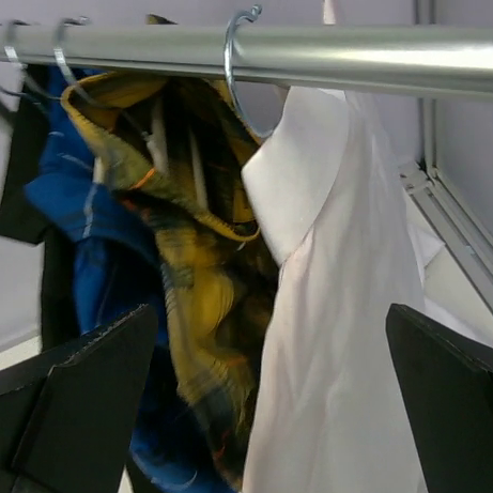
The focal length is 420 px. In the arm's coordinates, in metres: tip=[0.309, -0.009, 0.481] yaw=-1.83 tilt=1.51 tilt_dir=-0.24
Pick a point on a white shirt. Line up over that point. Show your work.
White shirt: pixel (332, 446)
Spot straight below the gripper: (314, 377)
Gap right in the picture ≈ -0.005 m, ignoring height (the point only appears right of the landing spot because of the viewpoint)
Gap up in the picture ≈ -0.019 m
Picture right, in the arm's axes = (cos(yaw), sin(yaw)) = (cos(-1.83), sin(-1.83)) = (-0.256, -0.967)
Picture up, in the arm's axes = (-sin(yaw), cos(yaw)) = (0.967, -0.256)
Move = gap right × picture right + gap up × picture up = -0.005 × (-0.256, -0.967) + (-0.019) × (0.967, -0.256) = (-0.017, 0.010) m
Goal = tip + move = (0.309, -0.009) + (-0.017, 0.010) = (0.292, 0.001) m
Distance to move = √((-0.017)² + 0.010²) = 0.01972 m
Lined up before the move (within 0.02 m)? 0.01972 < 0.02, so yes
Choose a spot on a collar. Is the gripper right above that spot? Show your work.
Collar: pixel (289, 175)
Spot straight below the gripper: (314, 377)
Gap right in the picture ≈ 0.009 m, ignoring height (the point only appears left of the landing spot because of the viewpoint)
Gap up in the picture ≈ 0.070 m
Picture right, in the arm's axes = (cos(yaw), sin(yaw)) = (cos(-1.83), sin(-1.83)) = (-0.256, -0.967)
Picture up, in the arm's axes = (-sin(yaw), cos(yaw)) = (0.967, -0.256)
Move = gap right × picture right + gap up × picture up = 0.009 × (-0.256, -0.967) + 0.070 × (0.967, -0.256) = (0.065, -0.027) m
Goal = tip + move = (0.309, -0.009) + (0.065, -0.027) = (0.374, -0.036) m
Distance to move = √(0.065² + (-0.027)²) = 0.070 m
Lined up (within 0.02 m)? 0.070 ≥ 0.02, so no
